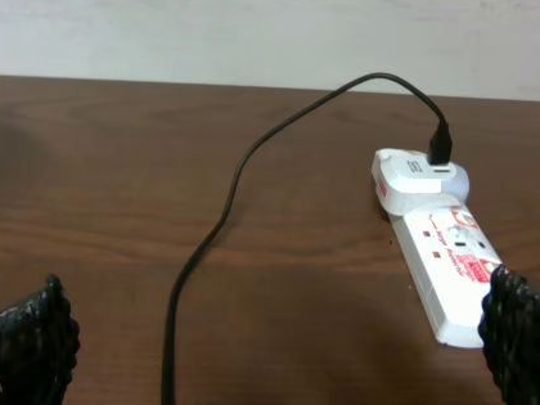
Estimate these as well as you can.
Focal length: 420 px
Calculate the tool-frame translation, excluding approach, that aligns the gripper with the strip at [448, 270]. 4.7 in right; 4.2 in down.
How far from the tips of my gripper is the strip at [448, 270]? 8.9 in.
